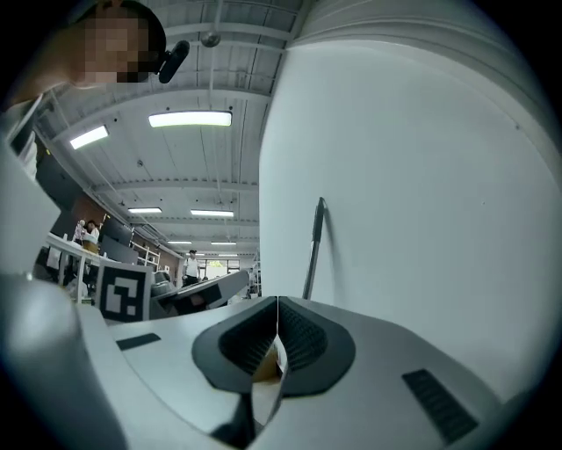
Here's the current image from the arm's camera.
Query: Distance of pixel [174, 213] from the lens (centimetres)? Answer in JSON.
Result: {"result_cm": 391.6}
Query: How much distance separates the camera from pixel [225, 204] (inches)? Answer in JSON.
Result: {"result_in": 155.9}
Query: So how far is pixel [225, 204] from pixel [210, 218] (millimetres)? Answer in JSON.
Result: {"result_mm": 1177}
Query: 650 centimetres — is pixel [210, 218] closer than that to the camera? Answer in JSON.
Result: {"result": true}
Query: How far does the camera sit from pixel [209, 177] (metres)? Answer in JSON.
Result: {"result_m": 2.883}
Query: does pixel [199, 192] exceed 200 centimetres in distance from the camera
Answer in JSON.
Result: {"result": true}
